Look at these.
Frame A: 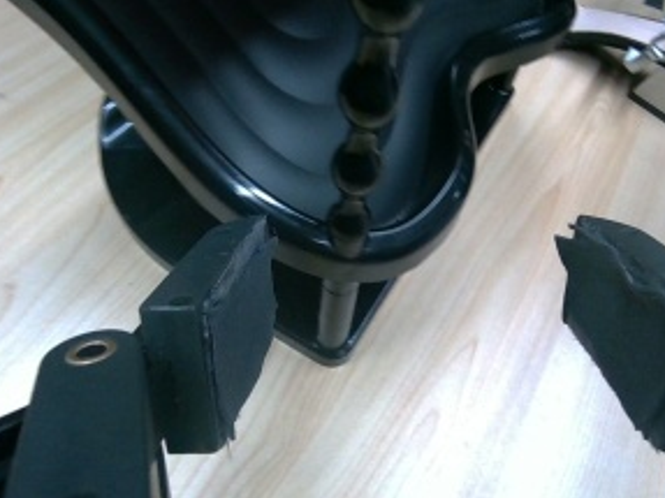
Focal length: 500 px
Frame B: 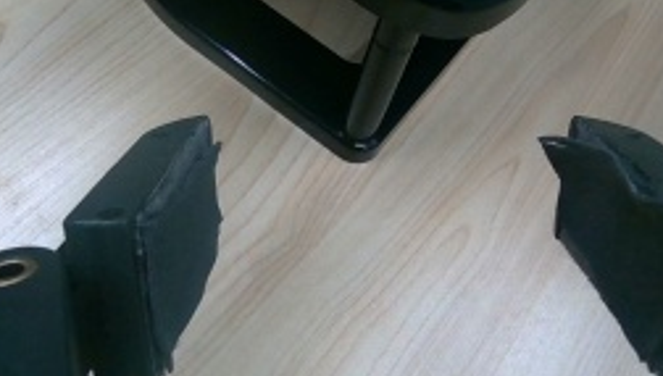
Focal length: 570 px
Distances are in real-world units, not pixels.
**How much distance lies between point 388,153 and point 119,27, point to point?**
5.7 inches

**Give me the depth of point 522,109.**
11.7 inches

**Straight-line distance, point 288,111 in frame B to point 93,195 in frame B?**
7.5 inches

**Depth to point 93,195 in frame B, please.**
3.1 inches

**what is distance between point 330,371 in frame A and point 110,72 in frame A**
6.8 inches

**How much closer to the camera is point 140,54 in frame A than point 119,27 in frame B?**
4.1 inches

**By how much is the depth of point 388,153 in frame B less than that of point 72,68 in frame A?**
4.1 inches

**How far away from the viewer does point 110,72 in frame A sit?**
6.8 inches

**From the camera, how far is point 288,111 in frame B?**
10.5 inches

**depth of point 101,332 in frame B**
3.1 inches

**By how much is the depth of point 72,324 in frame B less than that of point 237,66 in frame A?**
5.2 inches

